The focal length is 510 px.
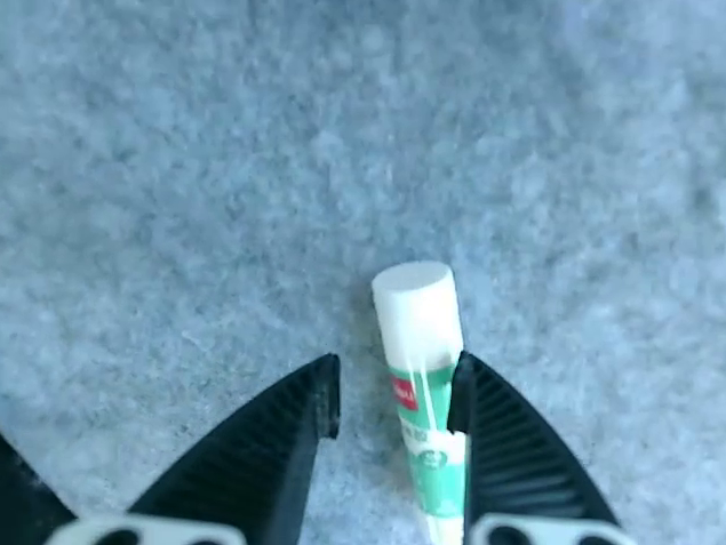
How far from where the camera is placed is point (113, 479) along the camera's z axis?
0.167 meters

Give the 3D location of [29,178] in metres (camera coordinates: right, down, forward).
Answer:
(-0.083, -0.023, 0.132)

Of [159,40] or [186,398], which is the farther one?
[186,398]

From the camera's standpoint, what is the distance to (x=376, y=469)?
161mm

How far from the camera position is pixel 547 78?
116 millimetres

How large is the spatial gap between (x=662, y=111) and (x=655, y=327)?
57 mm

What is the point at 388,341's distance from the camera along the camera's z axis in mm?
131

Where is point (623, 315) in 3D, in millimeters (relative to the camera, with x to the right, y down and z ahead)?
(70, 12, 137)

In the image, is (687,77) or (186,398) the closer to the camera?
(687,77)

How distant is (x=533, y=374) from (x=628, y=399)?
0.094 feet

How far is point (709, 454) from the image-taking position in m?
0.152

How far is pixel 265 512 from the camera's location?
0.081 metres

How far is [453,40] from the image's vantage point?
0.114m

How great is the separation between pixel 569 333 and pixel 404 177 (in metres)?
0.063

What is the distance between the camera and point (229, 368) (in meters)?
0.150

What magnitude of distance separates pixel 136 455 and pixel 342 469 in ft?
0.211

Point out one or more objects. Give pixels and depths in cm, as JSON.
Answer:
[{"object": "glue stick", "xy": [420, 323], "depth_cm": 12.6}]
